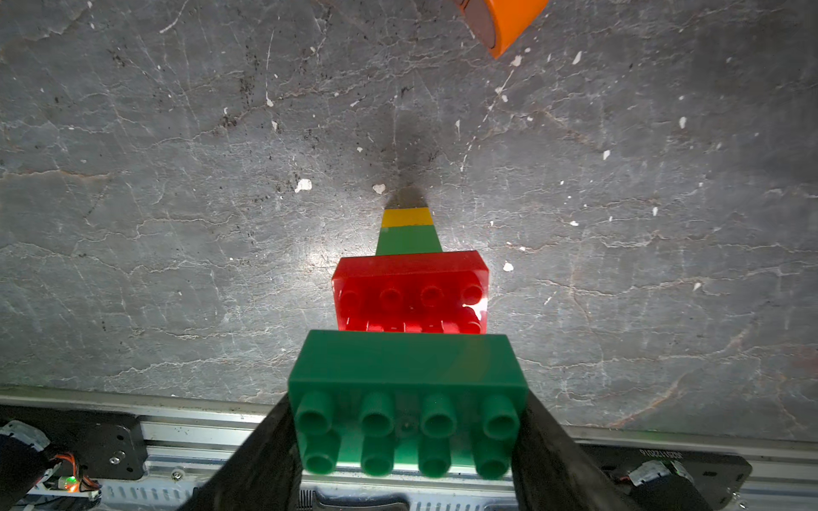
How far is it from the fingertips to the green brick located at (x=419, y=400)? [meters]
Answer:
0.024 meters
